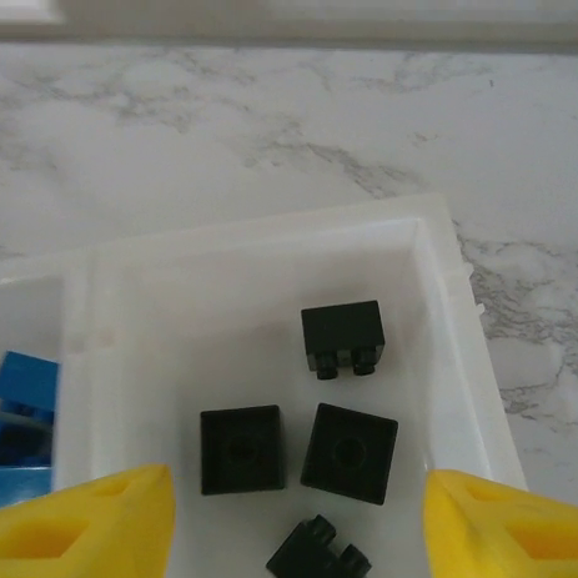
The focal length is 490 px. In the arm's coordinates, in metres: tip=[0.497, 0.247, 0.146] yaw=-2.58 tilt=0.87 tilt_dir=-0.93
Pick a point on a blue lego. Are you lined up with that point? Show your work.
Blue lego: pixel (25, 381)
Spot straight below the gripper: (324, 511)
Offset right in the picture ≈ -0.120 m
Offset up in the picture ≈ 0.048 m
Picture right, in the arm's axes = (cos(yaw), sin(yaw)) = (cos(-2.58), sin(-2.58)) = (-0.846, -0.533)
Picture up, in the arm's axes = (-sin(yaw), cos(yaw)) = (0.533, -0.846)
Move = offset right × picture right + offset up × picture up = -0.120 × (-0.846, -0.533) + 0.048 × (0.533, -0.846) = (0.127, 0.023) m
Goal = tip + move = (0.497, 0.247) + (0.127, 0.023) = (0.624, 0.270) m
Length of the move = √(0.127² + 0.023²) = 0.129 m
Lined up (within 0.02 m)? 0.129 ≥ 0.02, so no
